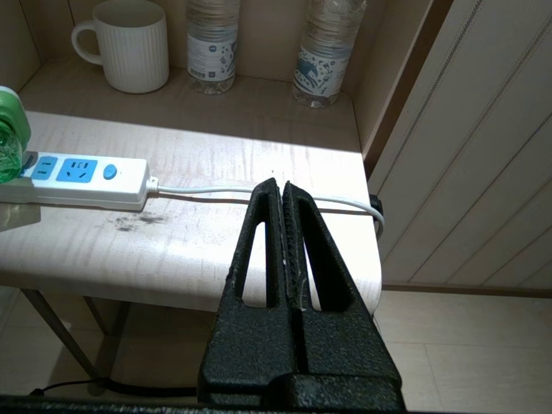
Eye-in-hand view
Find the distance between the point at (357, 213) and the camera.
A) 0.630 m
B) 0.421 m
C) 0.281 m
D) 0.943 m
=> B)
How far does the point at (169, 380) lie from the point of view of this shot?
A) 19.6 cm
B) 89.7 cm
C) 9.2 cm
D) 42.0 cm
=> B)
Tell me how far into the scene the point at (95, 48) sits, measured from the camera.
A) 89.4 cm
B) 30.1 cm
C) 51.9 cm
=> C)
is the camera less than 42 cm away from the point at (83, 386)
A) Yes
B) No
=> B)
